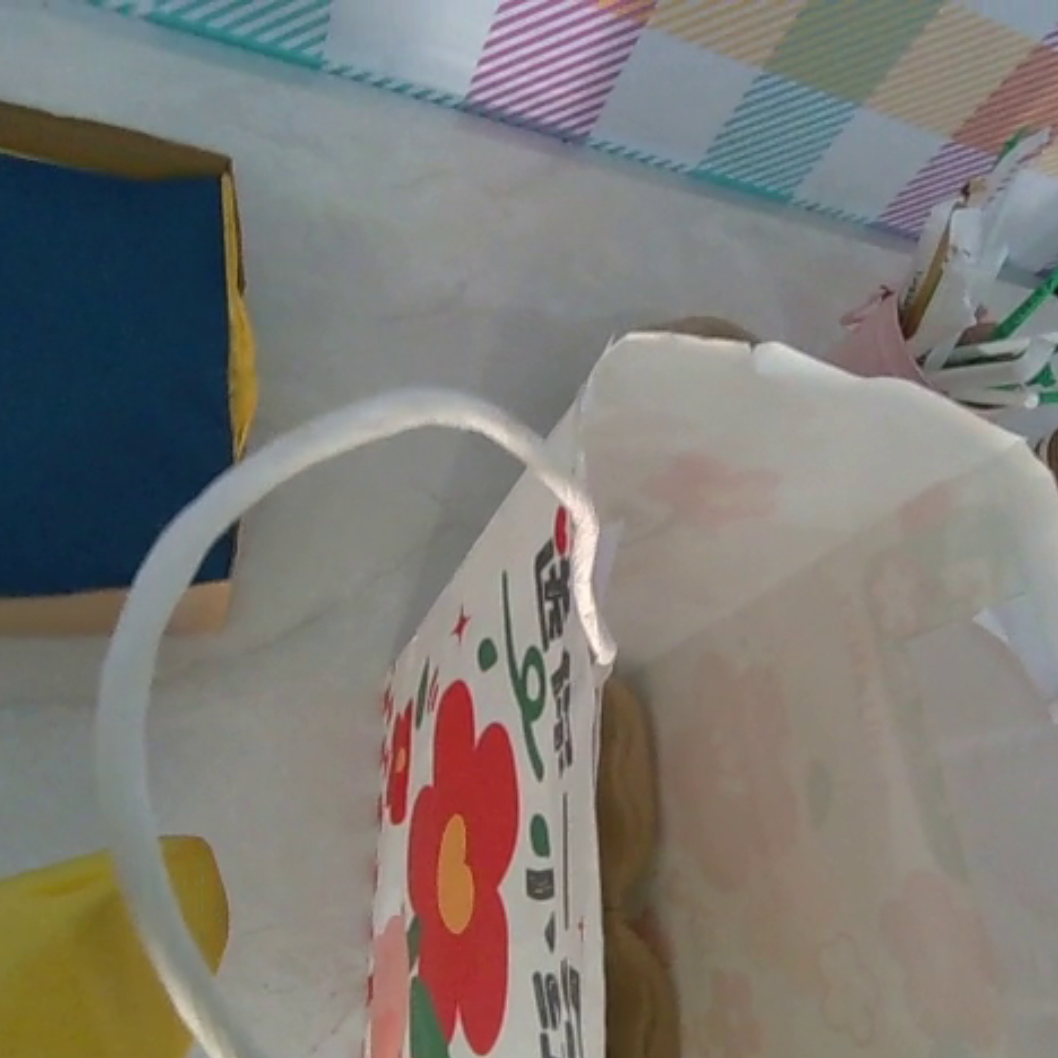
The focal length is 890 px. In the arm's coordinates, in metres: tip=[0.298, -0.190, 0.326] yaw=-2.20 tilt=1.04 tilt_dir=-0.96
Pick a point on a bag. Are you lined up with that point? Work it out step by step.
Bag: pixel (853, 681)
Going straight down, the gripper lands at: (259, 984)
Gap right in the picture ≈ 0.132 m
Gap up in the picture ≈ 0.080 m
Picture right, in the arm's axes = (cos(yaw), sin(yaw)) = (cos(-2.20), sin(-2.20)) = (-0.589, -0.808)
Picture up, in the arm's axes = (-sin(yaw), cos(yaw)) = (0.808, -0.589)
Move = gap right × picture right + gap up × picture up = 0.132 × (-0.589, -0.808) + 0.080 × (0.808, -0.589) = (-0.013, -0.154) m
Goal = tip + move = (0.298, -0.190) + (-0.013, -0.154) = (0.285, -0.344) m
Distance to move = √((-0.013)² + (-0.154)²) = 0.155 m
Lined up (within 0.02 m)? 0.155 ≥ 0.02, so no
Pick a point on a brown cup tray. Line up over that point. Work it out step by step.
Brown cup tray: pixel (625, 905)
Going straight down, the gripper lands at: (259, 984)
Gap right in the picture ≈ 0.134 m
Gap up in the picture ≈ 0.031 m
Picture right, in the arm's axes = (cos(yaw), sin(yaw)) = (cos(-2.20), sin(-2.20)) = (-0.589, -0.808)
Picture up, in the arm's axes = (-sin(yaw), cos(yaw)) = (0.808, -0.589)
Move = gap right × picture right + gap up × picture up = 0.134 × (-0.589, -0.808) + 0.031 × (0.808, -0.589) = (-0.054, -0.127) m
Goal = tip + move = (0.298, -0.190) + (-0.054, -0.127) = (0.244, -0.317) m
Distance to move = √((-0.054)² + (-0.127)²) = 0.138 m
Already lined up (within 0.02 m)? 0.138 ≥ 0.02, so no
